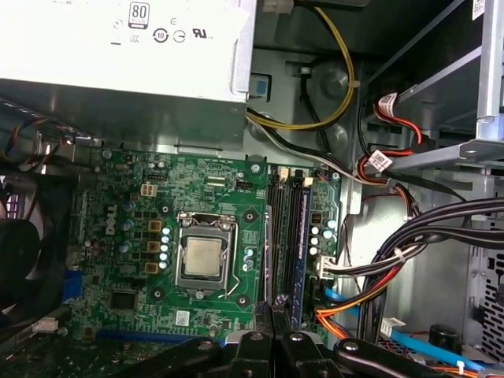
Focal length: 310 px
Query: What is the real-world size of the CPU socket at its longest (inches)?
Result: Approximately 2.7 inches.
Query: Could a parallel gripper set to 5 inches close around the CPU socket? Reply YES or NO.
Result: YES.
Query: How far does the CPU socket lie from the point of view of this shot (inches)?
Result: Approximately 10.7 inches.
